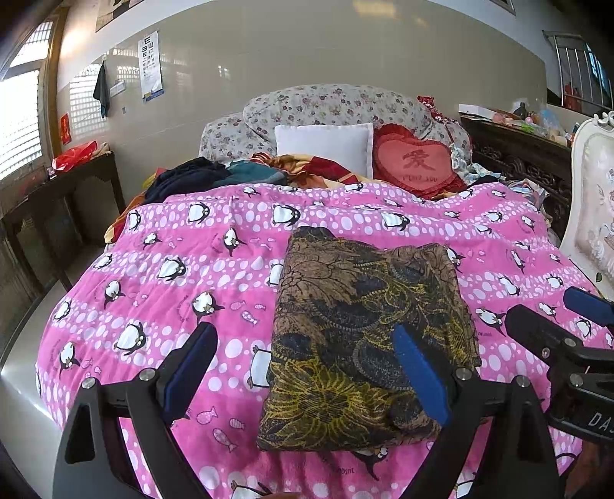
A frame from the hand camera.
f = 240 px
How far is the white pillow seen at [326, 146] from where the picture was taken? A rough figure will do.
840 millimeters.
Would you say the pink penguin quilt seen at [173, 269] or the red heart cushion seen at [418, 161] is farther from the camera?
The red heart cushion.
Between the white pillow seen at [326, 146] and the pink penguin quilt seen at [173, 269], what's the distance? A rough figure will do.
738 millimeters.
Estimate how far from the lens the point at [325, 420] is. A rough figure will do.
144 millimeters.
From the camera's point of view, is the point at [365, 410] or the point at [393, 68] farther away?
The point at [393, 68].
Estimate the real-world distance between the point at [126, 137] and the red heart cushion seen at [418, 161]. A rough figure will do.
1857 millimeters.
